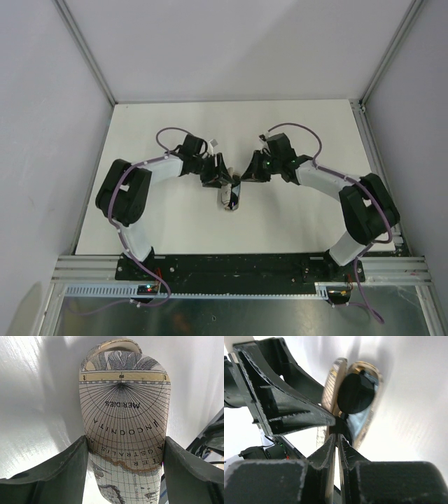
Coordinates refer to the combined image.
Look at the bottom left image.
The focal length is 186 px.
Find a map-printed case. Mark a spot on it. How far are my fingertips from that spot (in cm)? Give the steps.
Where the fingertips would meet: at (126, 439), depth ≈ 14.9 cm
Map-printed case: at (124, 411), depth ≈ 11.9 cm
Ahead = object depth - fingertip depth = 11.9 - 14.9 = -3.0 cm
Right of the fingertips ≈ -0.1 cm
Down from the fingertips ≈ -2.2 cm
Total distance = √(ahead² + right² + down²) = √((-3.0)² + (-0.1)² + (-2.2)²) = 3.7 cm
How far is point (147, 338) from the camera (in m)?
0.189
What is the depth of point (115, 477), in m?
0.143
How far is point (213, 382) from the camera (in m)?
0.413
